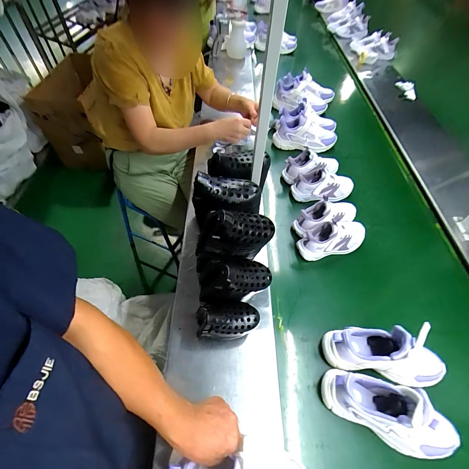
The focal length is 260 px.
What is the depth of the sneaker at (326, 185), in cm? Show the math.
Opposite edges: (290, 186), (354, 185)
True size across the view ~ 20.6 cm
Size in pixels = sqrt((354 - 290)**2 + (186 - 185)**2) = 64 px
Distance from the camera = focal length * true size / size in pixels = 260 * 20.6 / 64 = 83.7 cm
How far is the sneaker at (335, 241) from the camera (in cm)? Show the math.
Opposite edges: (295, 246), (365, 230)
True size across the view ~ 20.5 cm
Size in pixels = sqrt((365 - 295)**2 + (246 - 230)**2) = 72 px
Distance from the camera = focal length * true size / size in pixels = 260 * 20.5 / 72 = 74.0 cm
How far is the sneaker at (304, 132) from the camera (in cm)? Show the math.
Opposite edges: (273, 133), (337, 138)
True size across the view ~ 24.9 cm
Size in pixels = sqrt((337 - 273)**2 + (138 - 133)**2) = 64 px
Distance from the camera = focal length * true size / size in pixels = 260 * 24.9 / 64 = 101.2 cm
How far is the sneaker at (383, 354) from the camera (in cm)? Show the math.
Opposite edges: (328, 363), (437, 355)
True size across the view ~ 22.7 cm
Size in pixels = sqrt((437 - 328)**2 + (363 - 355)**2) = 109 px
Distance from the camera = focal length * true size / size in pixels = 260 * 22.7 / 109 = 54.1 cm
